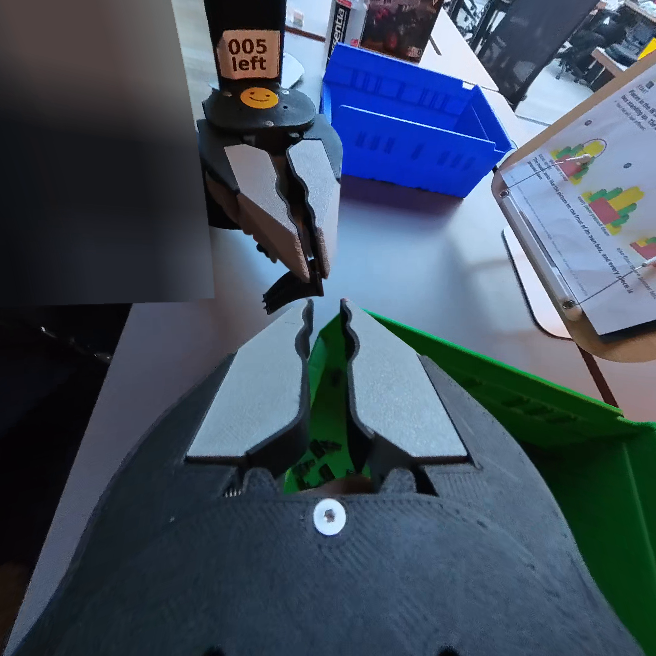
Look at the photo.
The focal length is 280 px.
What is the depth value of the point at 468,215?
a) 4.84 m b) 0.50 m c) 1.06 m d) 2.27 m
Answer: b
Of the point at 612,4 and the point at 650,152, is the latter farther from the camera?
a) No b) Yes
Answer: a
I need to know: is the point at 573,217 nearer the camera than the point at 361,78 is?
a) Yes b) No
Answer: a
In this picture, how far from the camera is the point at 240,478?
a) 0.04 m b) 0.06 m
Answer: b
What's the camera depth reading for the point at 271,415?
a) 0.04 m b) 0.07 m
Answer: b
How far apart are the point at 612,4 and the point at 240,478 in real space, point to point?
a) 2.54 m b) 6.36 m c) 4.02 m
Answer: b
